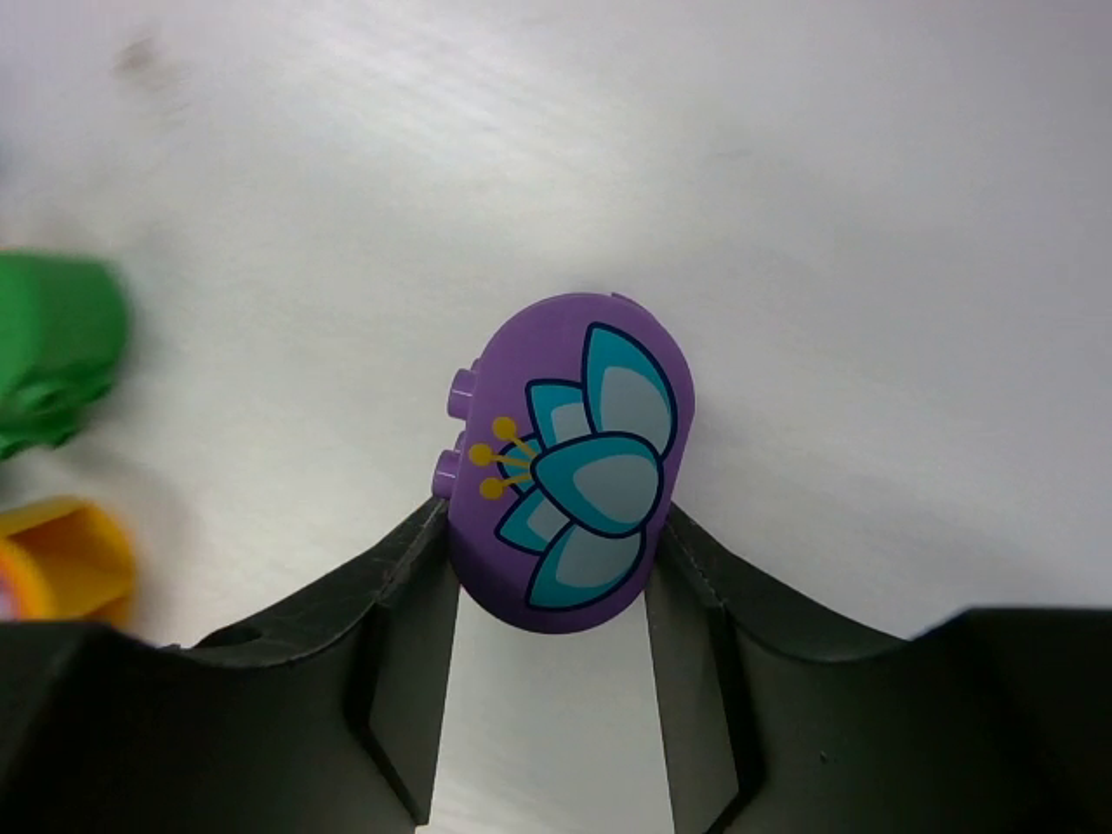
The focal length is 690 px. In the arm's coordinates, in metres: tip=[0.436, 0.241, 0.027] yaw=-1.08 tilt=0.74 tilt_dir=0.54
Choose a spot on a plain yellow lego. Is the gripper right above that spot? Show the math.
Plain yellow lego: pixel (66, 563)
Where the gripper would land: (550, 510)
Offset right in the picture ~ -0.119 m
Offset up in the picture ~ -0.016 m
Picture right, in the arm's axes = (cos(yaw), sin(yaw)) = (cos(-1.08), sin(-1.08)) = (0.471, -0.882)
Picture up, in the arm's axes = (-sin(yaw), cos(yaw)) = (0.882, 0.471)
Move = offset right * picture right + offset up * picture up = -0.119 * (0.471, -0.882) + (-0.016) * (0.882, 0.471) = (-0.070, 0.097) m
Target = tip + move = (0.436, 0.241) + (-0.070, 0.097) = (0.366, 0.338) m
Distance to move = sqrt((-0.070)**2 + 0.097**2) = 0.120 m
Lined up (within 0.02 m)? 0.120 >= 0.02, so no
